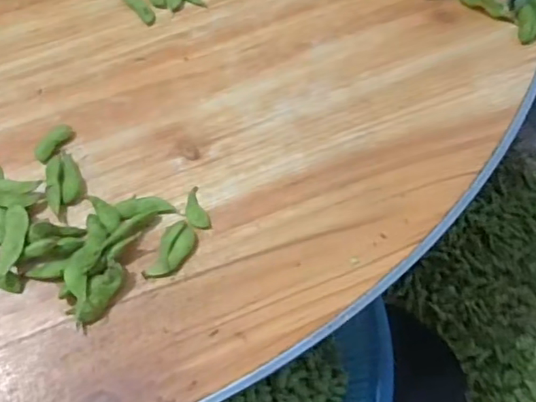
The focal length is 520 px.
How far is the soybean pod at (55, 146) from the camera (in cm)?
37.2
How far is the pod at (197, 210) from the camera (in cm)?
34.9
